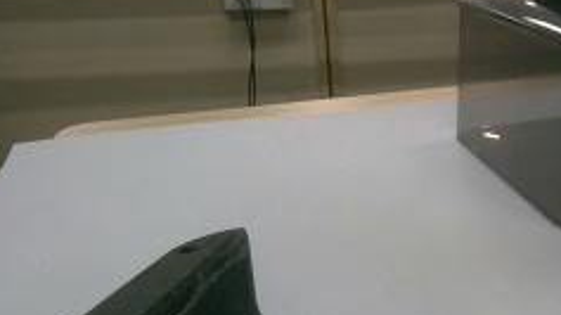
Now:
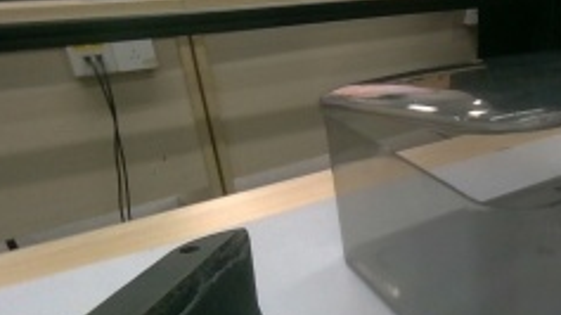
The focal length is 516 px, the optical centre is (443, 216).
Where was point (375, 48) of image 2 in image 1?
hidden
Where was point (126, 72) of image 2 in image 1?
[267, 10]
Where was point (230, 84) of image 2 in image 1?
[352, 31]
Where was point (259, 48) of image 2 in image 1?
[381, 0]
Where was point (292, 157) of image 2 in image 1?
hidden
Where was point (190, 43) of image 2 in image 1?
out of view
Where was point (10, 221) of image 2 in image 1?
hidden
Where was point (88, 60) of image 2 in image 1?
out of view
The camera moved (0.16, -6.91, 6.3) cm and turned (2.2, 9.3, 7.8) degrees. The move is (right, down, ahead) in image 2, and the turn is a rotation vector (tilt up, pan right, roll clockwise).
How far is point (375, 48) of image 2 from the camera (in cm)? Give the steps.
In image 1: hidden, so can't triangulate
Depth by eye ≈ 159.4 cm
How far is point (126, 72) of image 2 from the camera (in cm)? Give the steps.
In image 1: (267, 10)
Lens distortion: small
With the camera's turn undone = (267, 10) rotated by (-2.2, -9.3, -7.8) degrees = (143, 51)
Shift in y = 51 - 72 = -21 px
Pixels from centre = 51 - 216 = -165 px
Depth = (focal length · move down - pixels from centre · move ahead) / shift = (516 · (-6.91) - (-165) · 6.3) / (-21) = (-3565.56 - (-1039.5)) / (-21) = -2526.06 / (-21) = 120.3 cm
